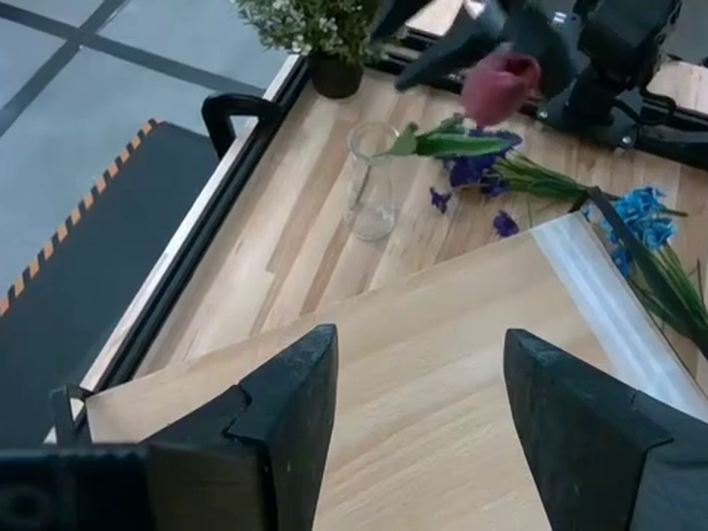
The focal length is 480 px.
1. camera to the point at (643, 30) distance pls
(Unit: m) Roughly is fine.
0.46
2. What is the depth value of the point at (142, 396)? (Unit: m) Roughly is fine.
0.33
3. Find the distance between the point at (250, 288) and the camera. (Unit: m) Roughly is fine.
0.52
